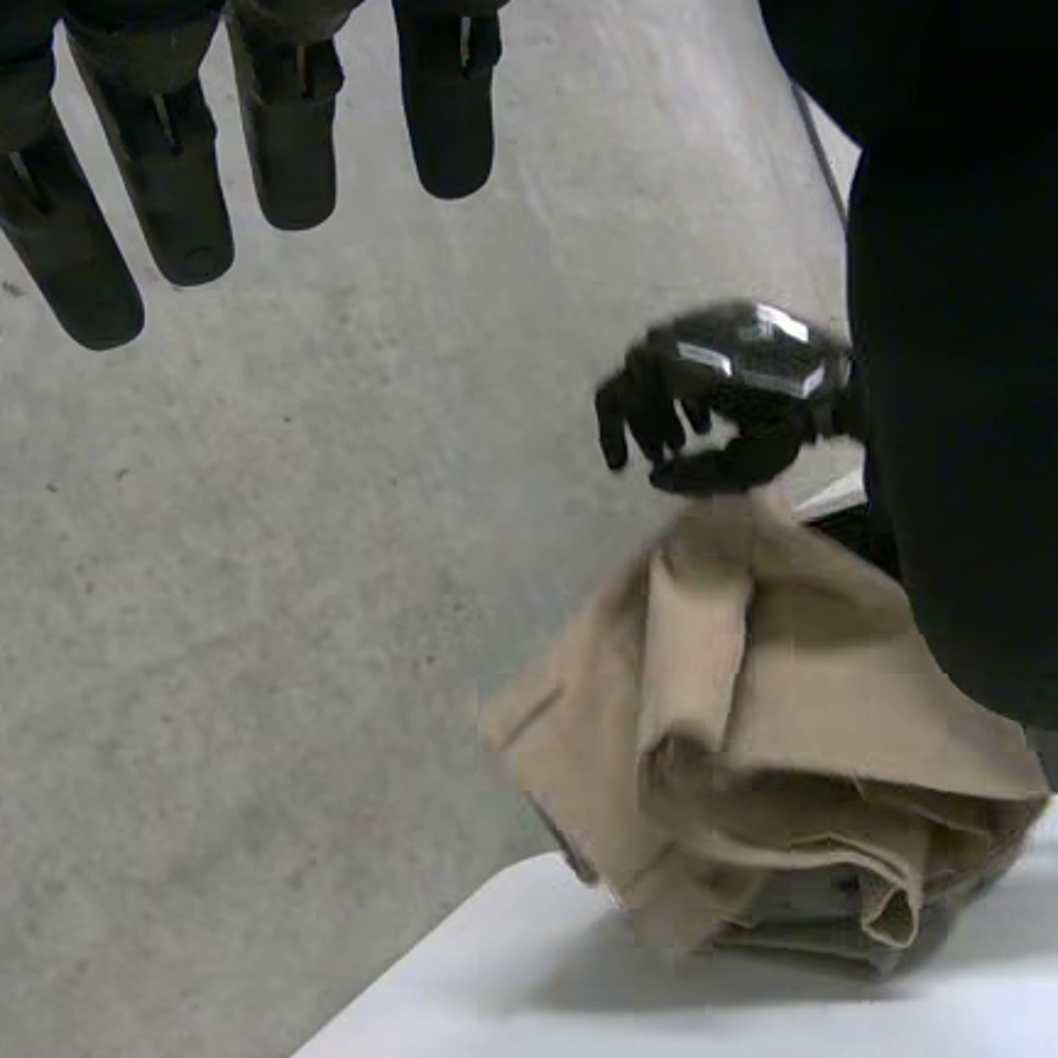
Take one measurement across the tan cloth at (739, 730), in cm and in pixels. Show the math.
Real size ≈ 24.1 cm
Edges: (599, 590), (923, 914)
Size in the image = √((923 - 599)² + (914 - 590)²) = 458 px
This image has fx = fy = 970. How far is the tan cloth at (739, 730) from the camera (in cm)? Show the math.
Depth = focal length × real size / size in the image = 970 × 24.1 / 458 = 51.0 cm
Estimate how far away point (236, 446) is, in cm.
81.3
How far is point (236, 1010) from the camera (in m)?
0.679
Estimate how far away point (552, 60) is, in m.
1.452
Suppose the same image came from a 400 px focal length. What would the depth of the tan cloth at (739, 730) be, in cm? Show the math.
Depth = focal length × real size / size in the image = 400 × 24.1 / 458 = 21.0 cm
